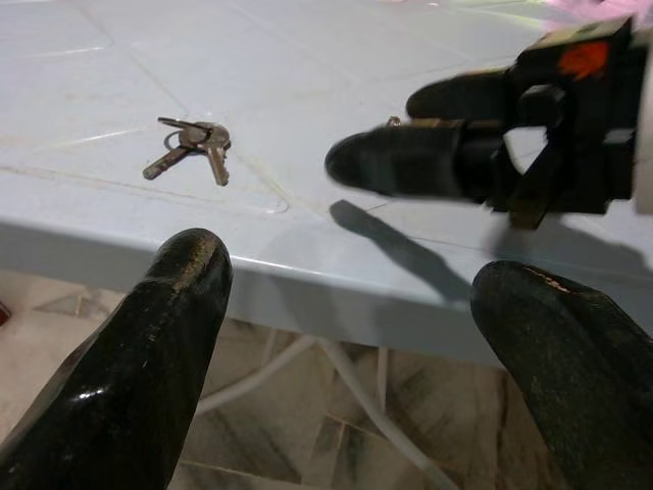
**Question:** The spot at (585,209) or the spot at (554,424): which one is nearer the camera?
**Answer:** The spot at (554,424)

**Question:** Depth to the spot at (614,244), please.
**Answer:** 19.4 centimeters

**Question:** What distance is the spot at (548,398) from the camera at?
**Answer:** 7.2 centimeters

